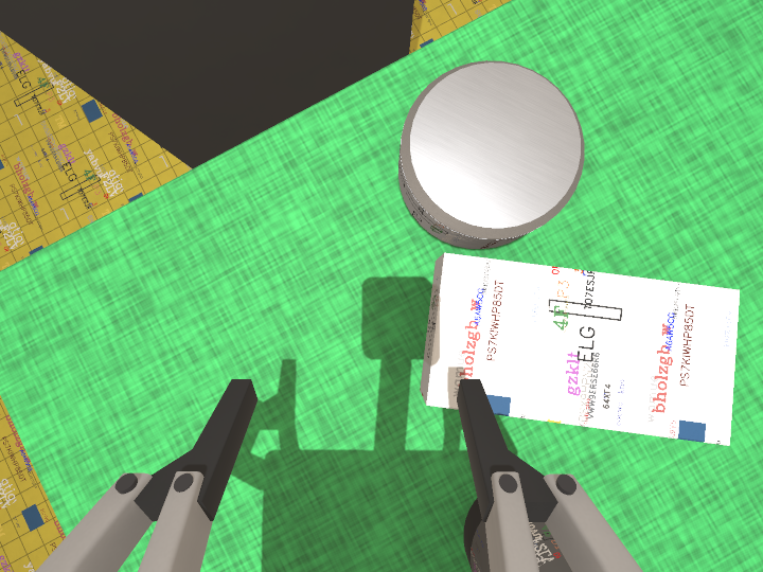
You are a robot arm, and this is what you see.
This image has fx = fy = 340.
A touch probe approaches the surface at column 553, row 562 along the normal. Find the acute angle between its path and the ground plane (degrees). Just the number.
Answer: 0
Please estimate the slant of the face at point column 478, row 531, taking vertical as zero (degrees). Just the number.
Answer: 1
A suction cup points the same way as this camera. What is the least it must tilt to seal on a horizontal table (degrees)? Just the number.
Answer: 4
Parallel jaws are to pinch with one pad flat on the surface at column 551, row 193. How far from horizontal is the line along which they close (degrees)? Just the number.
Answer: 90
